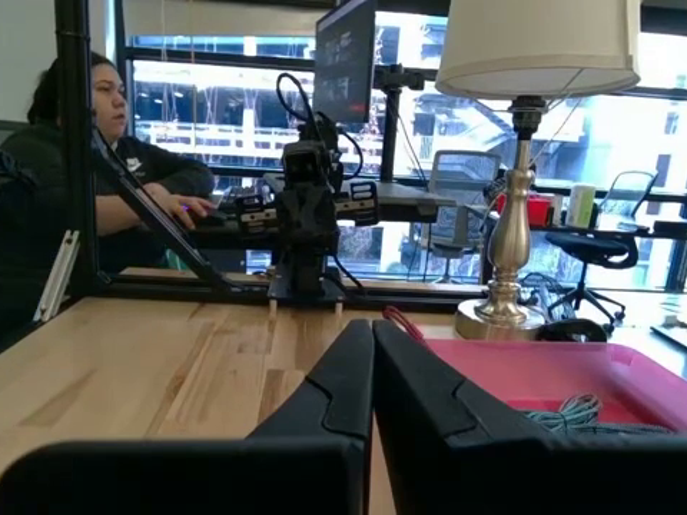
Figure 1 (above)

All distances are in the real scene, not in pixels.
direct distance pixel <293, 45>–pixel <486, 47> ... 3.09 m
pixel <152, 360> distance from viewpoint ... 0.54 m
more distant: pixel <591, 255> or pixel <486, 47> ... pixel <591, 255>
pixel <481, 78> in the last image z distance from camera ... 0.59 m
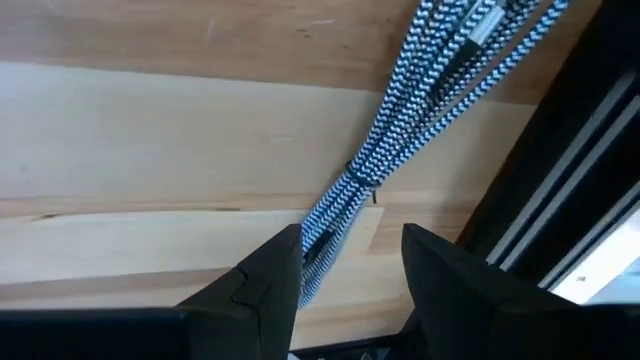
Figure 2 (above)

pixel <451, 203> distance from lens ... 0.16 m
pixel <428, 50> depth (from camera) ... 0.10 m
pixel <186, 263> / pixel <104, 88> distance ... 0.09 m
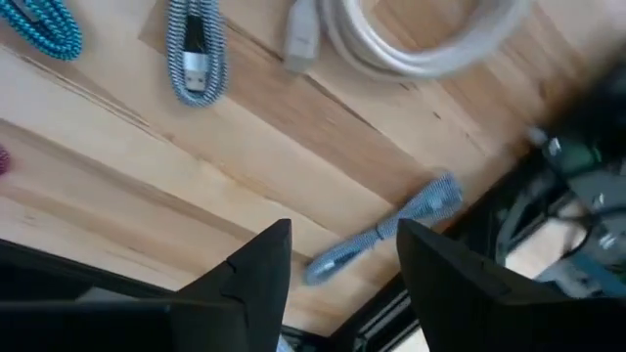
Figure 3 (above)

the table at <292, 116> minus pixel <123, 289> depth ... -0.05 m
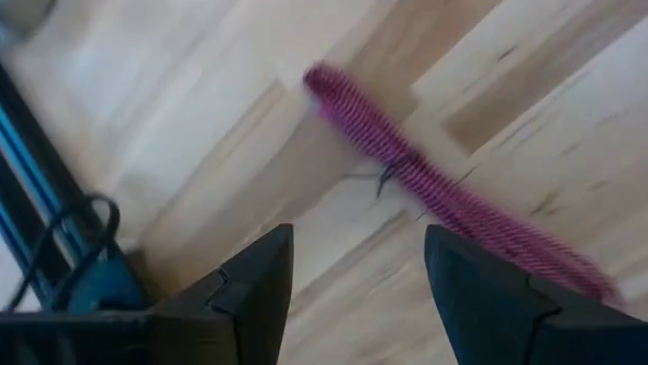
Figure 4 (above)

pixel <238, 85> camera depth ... 0.21 m
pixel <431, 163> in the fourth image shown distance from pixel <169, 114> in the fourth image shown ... 0.16 m
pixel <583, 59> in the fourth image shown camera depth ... 0.15 m
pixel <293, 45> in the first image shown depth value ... 3.32 m
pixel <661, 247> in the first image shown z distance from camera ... 3.63 m
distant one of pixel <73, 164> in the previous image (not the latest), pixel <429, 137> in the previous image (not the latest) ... pixel <429, 137> in the previous image (not the latest)
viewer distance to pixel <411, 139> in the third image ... 0.27 m
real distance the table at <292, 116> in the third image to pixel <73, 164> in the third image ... 0.16 m
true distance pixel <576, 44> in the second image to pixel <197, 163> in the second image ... 0.14 m
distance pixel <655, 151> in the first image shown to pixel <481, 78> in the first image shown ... 3.84 m
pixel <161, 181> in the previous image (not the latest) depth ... 0.24 m
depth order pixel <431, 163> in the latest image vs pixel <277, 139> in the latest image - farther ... pixel <277, 139> in the latest image
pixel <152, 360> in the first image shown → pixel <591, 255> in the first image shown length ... 3.08 m
